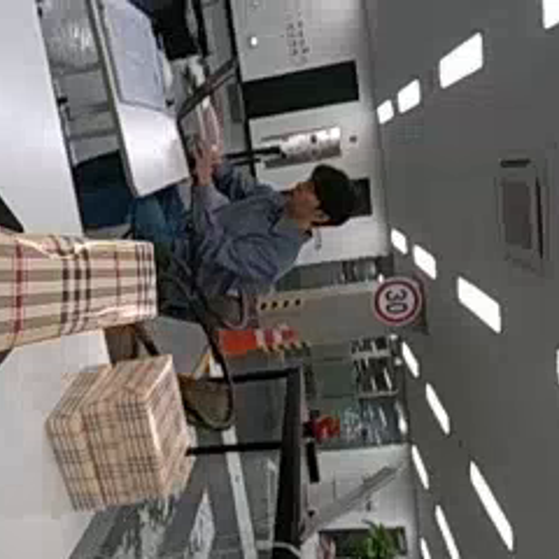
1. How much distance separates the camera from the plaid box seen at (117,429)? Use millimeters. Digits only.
448
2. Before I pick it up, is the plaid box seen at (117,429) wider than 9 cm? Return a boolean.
True
